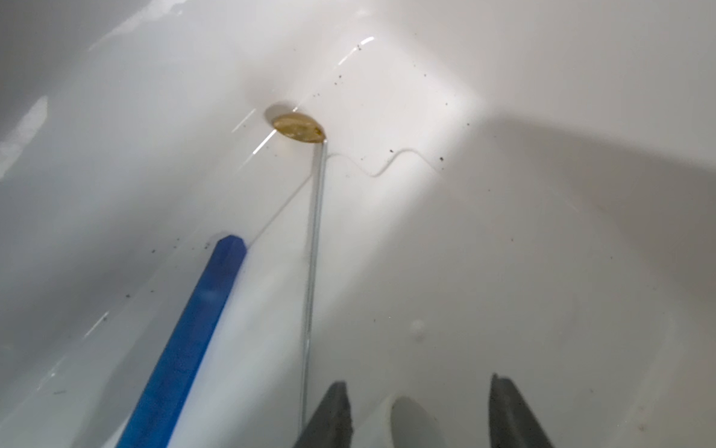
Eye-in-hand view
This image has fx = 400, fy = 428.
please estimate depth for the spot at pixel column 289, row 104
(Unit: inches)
6.1 in
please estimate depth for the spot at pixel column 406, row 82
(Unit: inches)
6.3 in
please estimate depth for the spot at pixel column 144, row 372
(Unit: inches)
6.3 in
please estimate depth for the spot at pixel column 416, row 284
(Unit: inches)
6.3 in
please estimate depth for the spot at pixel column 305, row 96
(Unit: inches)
6.2 in
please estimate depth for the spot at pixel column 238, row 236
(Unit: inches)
6.2 in
